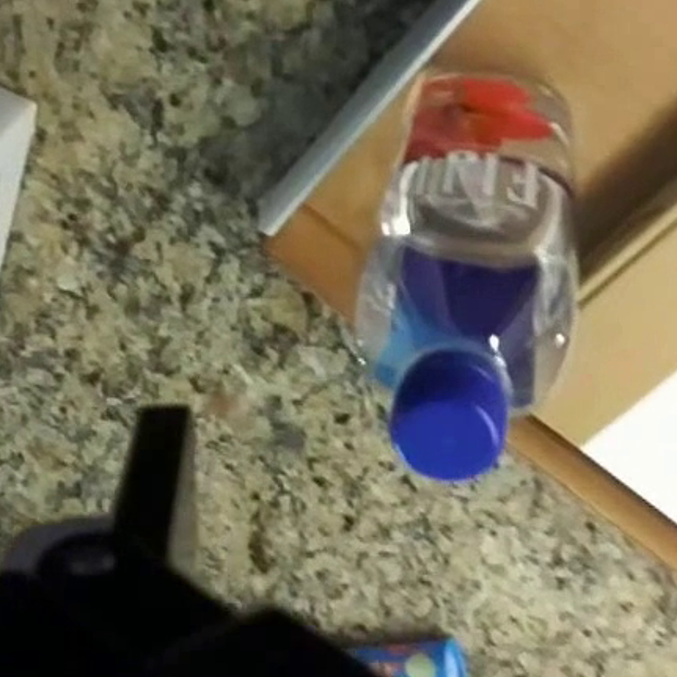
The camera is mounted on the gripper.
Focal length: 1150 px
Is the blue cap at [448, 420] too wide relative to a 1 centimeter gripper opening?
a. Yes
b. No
a
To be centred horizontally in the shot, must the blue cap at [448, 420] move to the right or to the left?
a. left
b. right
a
